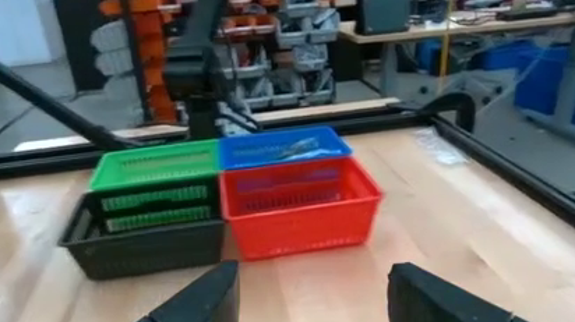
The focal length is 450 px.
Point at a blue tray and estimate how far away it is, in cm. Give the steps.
Position in the image: (303, 144)
Endpoints: (219, 154), (343, 139)
Size in the image = √((343 - 219)² + (154 - 139)²) = 125 px
Actual size ≈ 15.5 cm
Depth = focal length × actual size / size in the image = 450 × 15.5 / 125 = 55.8 cm
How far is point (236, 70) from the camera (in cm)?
224.1
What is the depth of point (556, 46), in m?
2.863
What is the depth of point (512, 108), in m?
3.274
